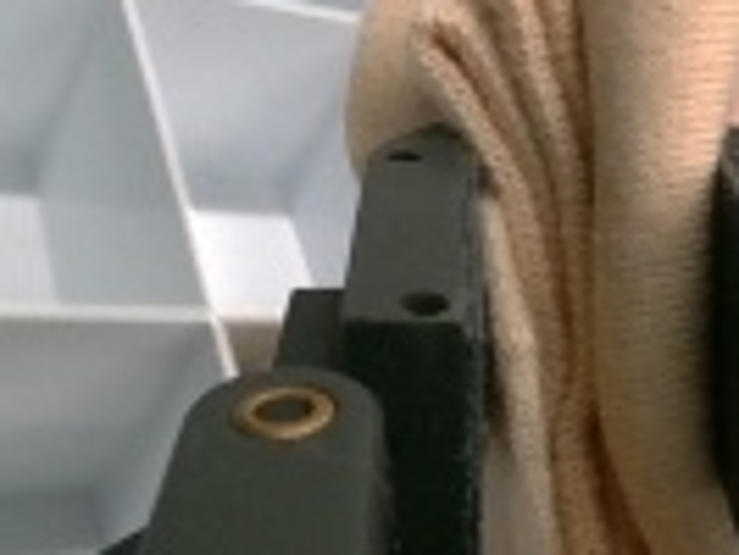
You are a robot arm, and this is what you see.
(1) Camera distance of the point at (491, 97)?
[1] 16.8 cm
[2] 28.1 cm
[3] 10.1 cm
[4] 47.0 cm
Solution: [3] 10.1 cm
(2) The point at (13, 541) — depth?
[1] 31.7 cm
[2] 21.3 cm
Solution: [2] 21.3 cm
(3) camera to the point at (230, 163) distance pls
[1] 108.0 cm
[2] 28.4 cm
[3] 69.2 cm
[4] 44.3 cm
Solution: [2] 28.4 cm
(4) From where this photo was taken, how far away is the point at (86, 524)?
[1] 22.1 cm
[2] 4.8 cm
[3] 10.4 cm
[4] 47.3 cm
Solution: [1] 22.1 cm
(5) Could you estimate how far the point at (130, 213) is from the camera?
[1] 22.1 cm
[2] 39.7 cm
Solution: [1] 22.1 cm
